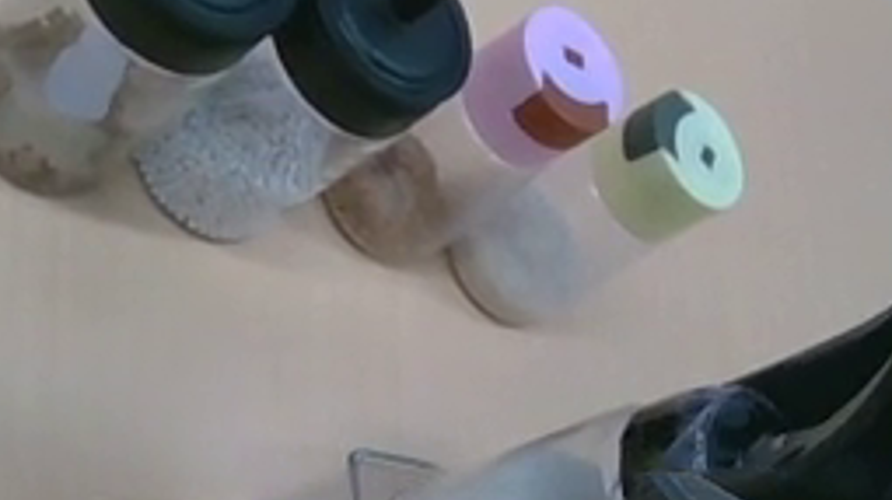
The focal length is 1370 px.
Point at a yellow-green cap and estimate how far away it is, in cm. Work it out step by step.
Pixel: (669, 169)
Opposite edges: (601, 197), (729, 133)
Apparent size = sqrt((729 - 601)^2 + (197 - 133)^2) = 143 px
Real size: about 5.3 cm
Depth = focal length * real size / apparent size = 1370 * 5.3 / 143 = 50.8 cm
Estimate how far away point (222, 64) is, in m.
0.388
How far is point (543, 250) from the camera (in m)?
0.522
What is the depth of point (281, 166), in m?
0.440
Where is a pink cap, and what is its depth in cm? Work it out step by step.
Pixel: (547, 85)
Opposite edges: (480, 131), (607, 43)
Apparent size = sqrt((607 - 480)^2 + (131 - 43)^2) = 155 px
Real size: about 5.5 cm
Depth = focal length * real size / apparent size = 1370 * 5.5 / 155 = 48.6 cm
